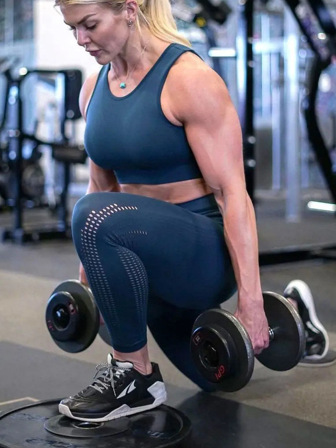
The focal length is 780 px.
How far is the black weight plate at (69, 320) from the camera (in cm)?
181.1
